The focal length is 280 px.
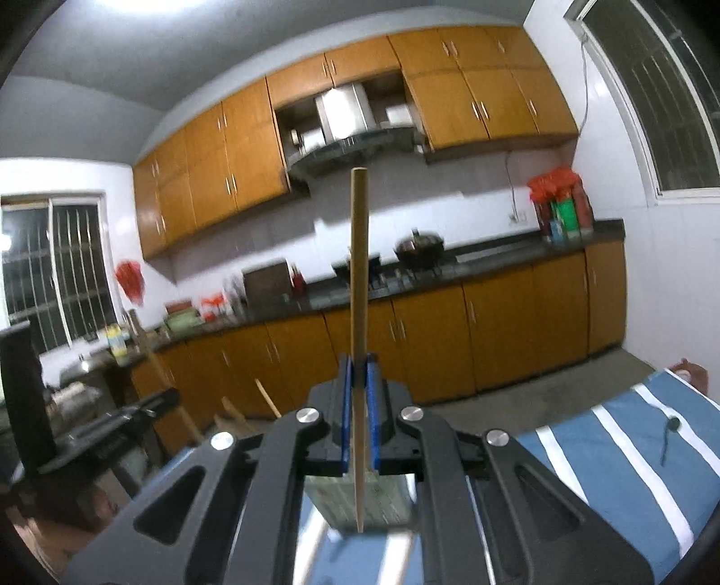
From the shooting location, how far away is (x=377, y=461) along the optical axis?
0.064m

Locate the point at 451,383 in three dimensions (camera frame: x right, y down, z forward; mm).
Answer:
(538, 522, 1480)

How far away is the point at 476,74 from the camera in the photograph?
1251 mm

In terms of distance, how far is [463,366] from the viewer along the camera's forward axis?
144.6 cm

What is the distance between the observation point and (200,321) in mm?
2064

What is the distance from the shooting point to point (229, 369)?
1.734 meters

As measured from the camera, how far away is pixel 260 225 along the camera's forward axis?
6.940 ft

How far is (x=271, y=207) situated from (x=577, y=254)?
2.068 meters

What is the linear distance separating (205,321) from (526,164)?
283.7 cm

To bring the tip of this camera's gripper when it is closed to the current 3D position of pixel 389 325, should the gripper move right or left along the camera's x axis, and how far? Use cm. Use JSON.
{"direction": "right", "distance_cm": 16.8}

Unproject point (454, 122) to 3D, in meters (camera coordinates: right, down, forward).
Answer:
(0.584, -1.038, 1.369)

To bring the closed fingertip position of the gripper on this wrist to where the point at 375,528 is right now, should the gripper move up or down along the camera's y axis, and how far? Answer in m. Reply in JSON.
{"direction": "down", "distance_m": 0.307}

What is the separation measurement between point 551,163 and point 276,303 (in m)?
2.399

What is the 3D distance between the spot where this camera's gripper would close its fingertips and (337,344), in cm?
144.2

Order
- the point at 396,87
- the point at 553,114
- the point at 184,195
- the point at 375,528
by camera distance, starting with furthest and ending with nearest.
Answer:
the point at 184,195 > the point at 396,87 > the point at 553,114 > the point at 375,528

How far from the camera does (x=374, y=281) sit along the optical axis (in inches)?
65.52

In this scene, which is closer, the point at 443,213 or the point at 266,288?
the point at 443,213

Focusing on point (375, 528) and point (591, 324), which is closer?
point (375, 528)

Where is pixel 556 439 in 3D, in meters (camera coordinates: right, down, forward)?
(0.353, 0.260, 0.347)

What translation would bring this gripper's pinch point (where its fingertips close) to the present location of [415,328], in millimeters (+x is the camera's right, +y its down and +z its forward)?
(305, 149, 1321)

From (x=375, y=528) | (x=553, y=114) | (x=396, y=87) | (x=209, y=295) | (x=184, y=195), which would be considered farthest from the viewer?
(x=209, y=295)

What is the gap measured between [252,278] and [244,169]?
2.881ft

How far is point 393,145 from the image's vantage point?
1.611 meters

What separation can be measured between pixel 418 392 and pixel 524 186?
64.57 inches

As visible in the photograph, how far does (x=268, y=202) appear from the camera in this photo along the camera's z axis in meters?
1.773

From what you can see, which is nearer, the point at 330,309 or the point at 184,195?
the point at 330,309

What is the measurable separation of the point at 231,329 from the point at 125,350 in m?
1.021
